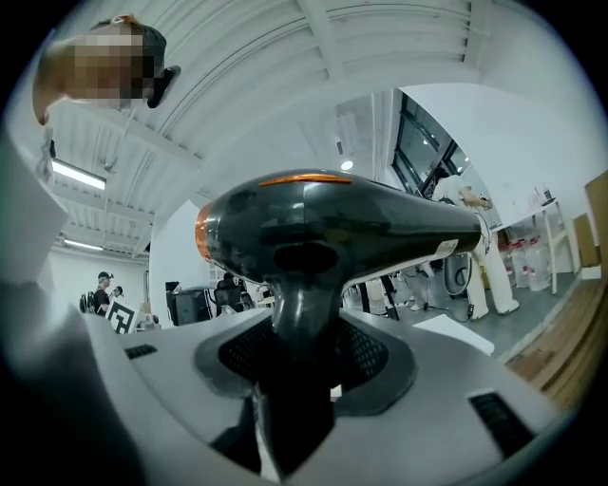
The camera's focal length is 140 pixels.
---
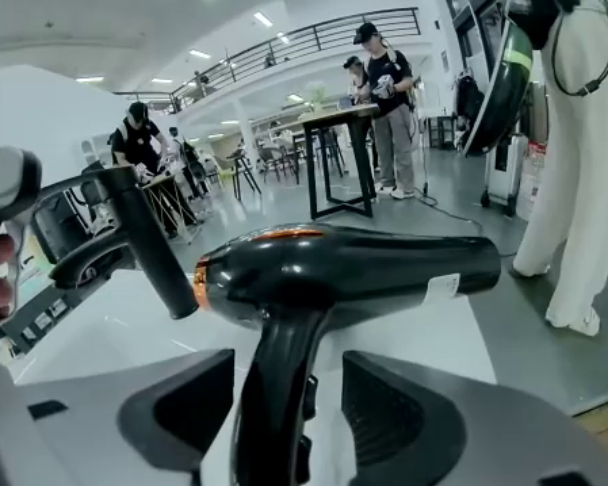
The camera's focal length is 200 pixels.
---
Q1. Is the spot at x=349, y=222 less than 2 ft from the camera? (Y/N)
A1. N

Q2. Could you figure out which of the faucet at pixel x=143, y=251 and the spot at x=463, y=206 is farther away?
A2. the spot at x=463, y=206

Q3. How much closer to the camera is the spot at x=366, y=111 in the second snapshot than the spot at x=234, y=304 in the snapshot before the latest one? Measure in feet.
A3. 3.2 ft

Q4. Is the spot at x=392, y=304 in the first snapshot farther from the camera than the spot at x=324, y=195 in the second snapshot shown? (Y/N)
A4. N

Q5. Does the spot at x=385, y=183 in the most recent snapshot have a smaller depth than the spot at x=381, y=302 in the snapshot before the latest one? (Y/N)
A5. Y

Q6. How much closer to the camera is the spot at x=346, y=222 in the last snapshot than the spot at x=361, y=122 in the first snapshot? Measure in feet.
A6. 8.1 ft

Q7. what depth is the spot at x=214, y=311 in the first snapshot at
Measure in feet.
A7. 6.7 ft

